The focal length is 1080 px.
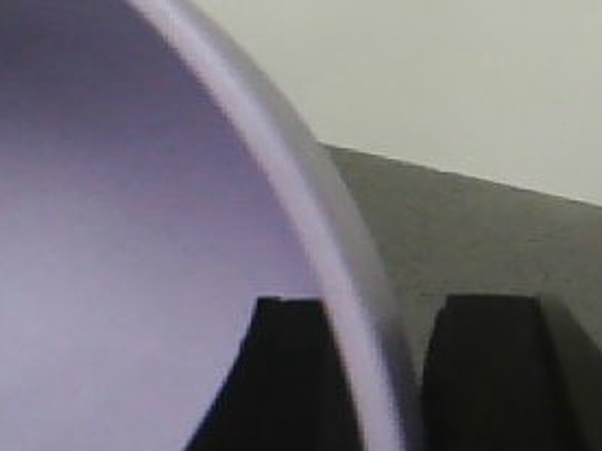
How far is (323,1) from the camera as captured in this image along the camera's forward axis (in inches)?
27.30

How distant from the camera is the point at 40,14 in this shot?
13.5 cm

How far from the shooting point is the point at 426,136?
708 mm

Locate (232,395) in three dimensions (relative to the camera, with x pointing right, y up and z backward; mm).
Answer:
(-6, -15, -98)

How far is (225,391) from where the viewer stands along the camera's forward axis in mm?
100

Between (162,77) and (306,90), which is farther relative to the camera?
(306,90)

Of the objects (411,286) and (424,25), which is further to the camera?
(424,25)

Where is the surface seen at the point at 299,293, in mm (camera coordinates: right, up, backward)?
(0, -8, -138)

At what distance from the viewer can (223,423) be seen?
0.311 feet

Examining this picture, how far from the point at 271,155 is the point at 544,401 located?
0.03m

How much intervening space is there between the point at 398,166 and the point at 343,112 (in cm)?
5.3

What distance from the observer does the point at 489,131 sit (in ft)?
2.26

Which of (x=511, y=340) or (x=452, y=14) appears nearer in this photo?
(x=511, y=340)

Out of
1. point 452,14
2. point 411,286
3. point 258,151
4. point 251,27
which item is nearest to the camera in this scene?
point 258,151

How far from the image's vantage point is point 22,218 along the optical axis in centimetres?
16.3

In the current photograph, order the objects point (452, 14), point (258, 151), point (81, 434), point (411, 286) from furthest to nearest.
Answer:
point (452, 14) > point (411, 286) > point (81, 434) > point (258, 151)

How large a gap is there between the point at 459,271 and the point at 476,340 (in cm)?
50.8

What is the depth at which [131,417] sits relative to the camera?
0.16 meters

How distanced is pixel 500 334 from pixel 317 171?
0.094ft

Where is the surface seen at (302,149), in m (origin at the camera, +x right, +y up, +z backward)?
(0.000, 0.007, -0.095)

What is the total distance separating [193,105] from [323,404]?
0.05 meters

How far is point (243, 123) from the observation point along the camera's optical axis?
0.304 feet

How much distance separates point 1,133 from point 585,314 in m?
0.46
